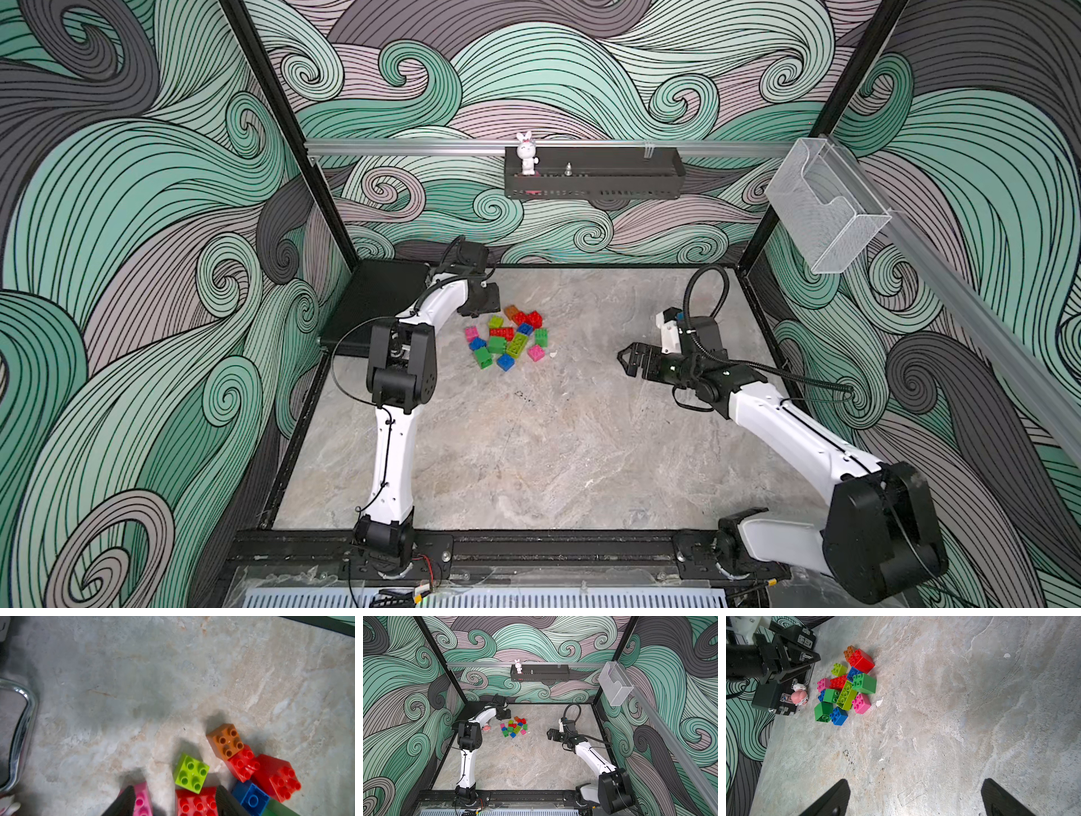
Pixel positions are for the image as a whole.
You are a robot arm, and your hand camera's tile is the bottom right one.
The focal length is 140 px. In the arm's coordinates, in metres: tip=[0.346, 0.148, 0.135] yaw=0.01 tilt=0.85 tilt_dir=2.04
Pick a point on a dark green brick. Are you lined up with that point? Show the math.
Dark green brick: at (864, 683)
Spot straight below the gripper: (952, 767)
Error right in the picture: about -0.166 m
Error up in the picture: about 0.152 m
Picture right, in the arm's axes = (cos(yaw), sin(yaw)) = (cos(0.01), sin(0.01)) = (1.000, 0.010)
Picture up, in the arm's axes = (-sin(yaw), cos(yaw)) = (-0.010, 1.000)
Move = error right * picture right + error up * picture up = -0.166 * (1.000, 0.010) + 0.152 * (-0.010, 1.000) = (-0.168, 0.150) m
Target = tip + move = (0.346, 0.148) + (-0.168, 0.150) = (0.178, 0.298) m
Distance to move = sqrt((-0.168)^2 + 0.150^2) = 0.225 m
Lined up (within 0.02 m)? 0.225 >= 0.02, so no
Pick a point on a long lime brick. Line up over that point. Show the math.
Long lime brick: at (845, 695)
Spot straight below the gripper: (952, 767)
Error right in the picture: about -0.251 m
Error up in the picture: about 0.148 m
Picture right, in the arm's axes = (cos(yaw), sin(yaw)) = (cos(0.01), sin(0.01)) = (1.000, 0.010)
Picture up, in the arm's axes = (-sin(yaw), cos(yaw)) = (-0.010, 1.000)
Move = error right * picture right + error up * picture up = -0.251 * (1.000, 0.010) + 0.148 * (-0.010, 1.000) = (-0.252, 0.145) m
Target = tip + move = (0.346, 0.148) + (-0.252, 0.145) = (0.094, 0.293) m
Distance to move = sqrt((-0.252)^2 + 0.145^2) = 0.291 m
Lined up before moving (within 0.02 m)? 0.291 >= 0.02, so no
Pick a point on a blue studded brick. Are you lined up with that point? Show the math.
Blue studded brick: at (838, 716)
Spot straight below the gripper: (952, 767)
Error right in the picture: about -0.262 m
Error up in the picture: about 0.098 m
Picture right, in the arm's axes = (cos(yaw), sin(yaw)) = (cos(0.01), sin(0.01)) = (1.000, 0.010)
Picture up, in the arm's axes = (-sin(yaw), cos(yaw)) = (-0.010, 1.000)
Move = error right * picture right + error up * picture up = -0.262 * (1.000, 0.010) + 0.098 * (-0.010, 1.000) = (-0.263, 0.095) m
Target = tip + move = (0.346, 0.148) + (-0.263, 0.095) = (0.083, 0.243) m
Distance to move = sqrt((-0.263)^2 + 0.095^2) = 0.280 m
Lined up (within 0.02 m)? 0.280 >= 0.02, so no
